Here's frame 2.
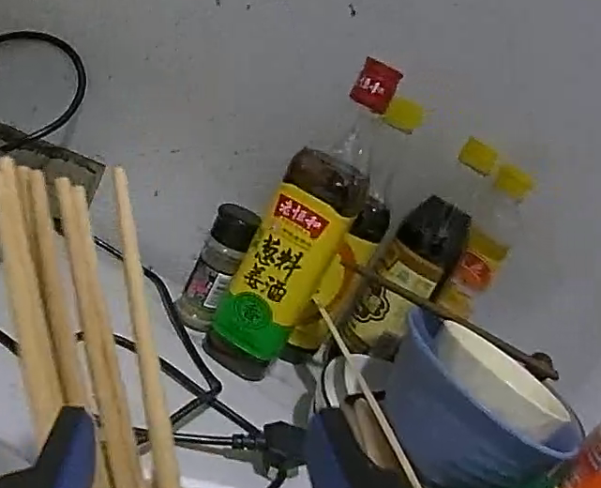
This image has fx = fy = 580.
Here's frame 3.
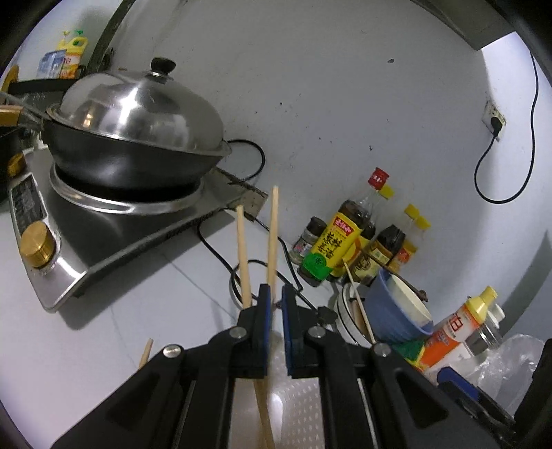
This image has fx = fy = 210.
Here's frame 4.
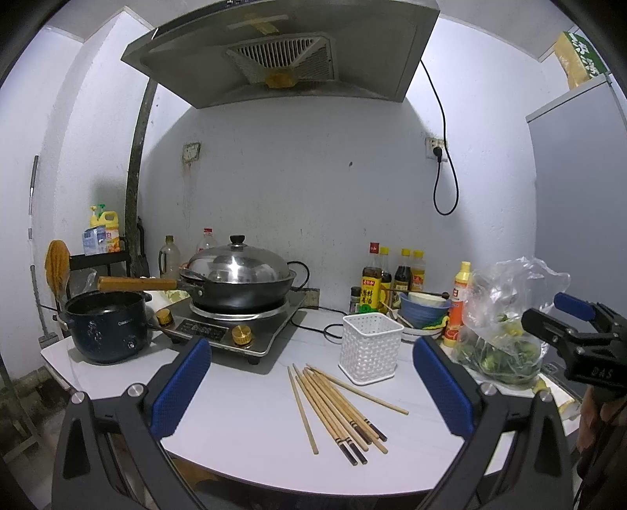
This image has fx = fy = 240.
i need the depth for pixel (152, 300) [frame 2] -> 491mm
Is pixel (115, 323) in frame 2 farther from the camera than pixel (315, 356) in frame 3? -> yes
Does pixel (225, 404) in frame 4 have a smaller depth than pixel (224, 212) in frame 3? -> yes
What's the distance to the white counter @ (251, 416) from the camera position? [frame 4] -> 330mm
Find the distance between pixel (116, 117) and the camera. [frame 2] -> 503mm
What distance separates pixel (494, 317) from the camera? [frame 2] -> 594mm
